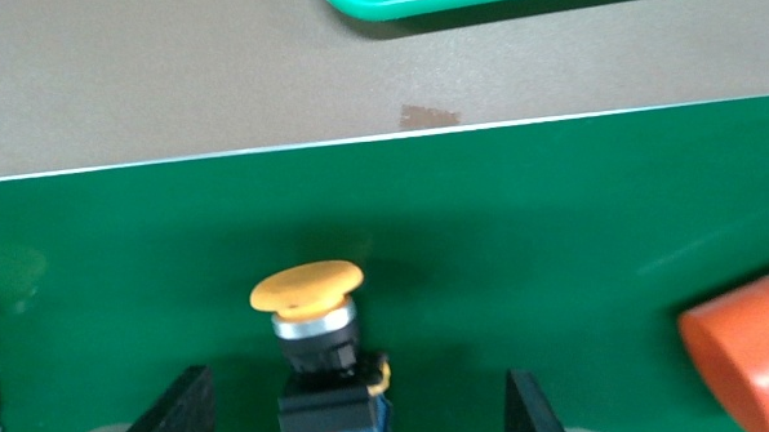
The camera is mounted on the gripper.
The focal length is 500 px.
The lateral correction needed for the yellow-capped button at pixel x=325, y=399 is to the left.
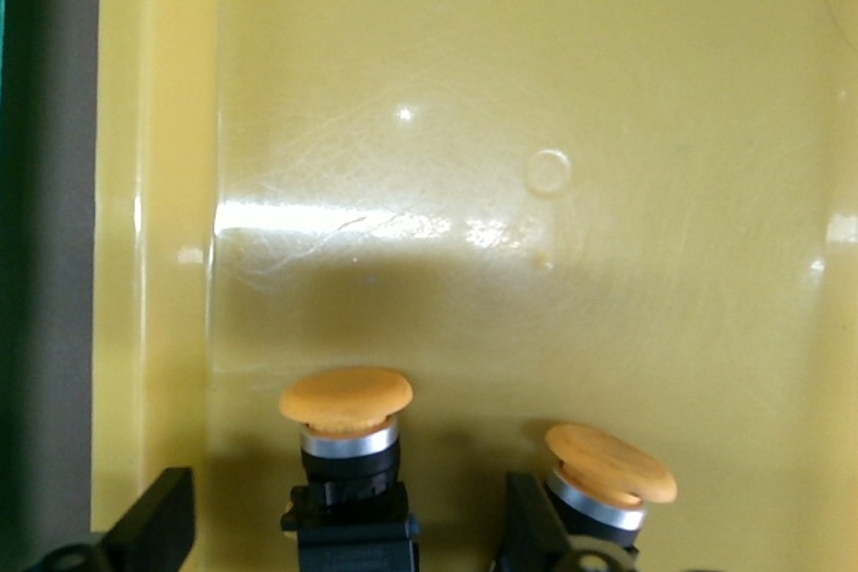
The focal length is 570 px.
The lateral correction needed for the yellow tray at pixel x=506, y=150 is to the right.
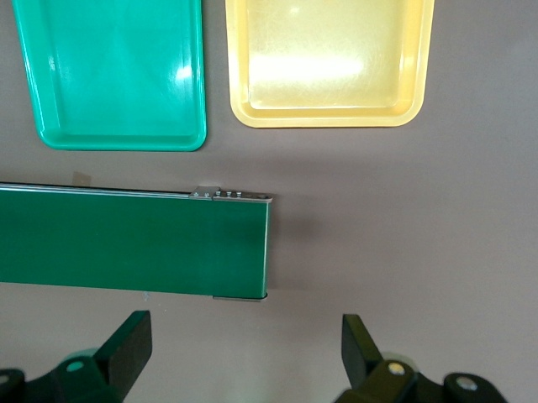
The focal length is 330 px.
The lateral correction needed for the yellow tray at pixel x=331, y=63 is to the right.
